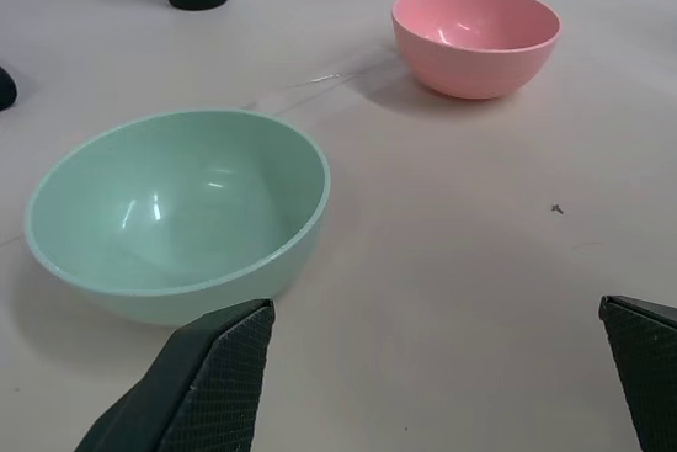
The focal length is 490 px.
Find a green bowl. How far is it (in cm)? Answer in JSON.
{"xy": [179, 216], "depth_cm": 28.0}
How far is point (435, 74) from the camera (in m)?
0.360
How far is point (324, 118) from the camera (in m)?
0.383
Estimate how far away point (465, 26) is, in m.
0.423
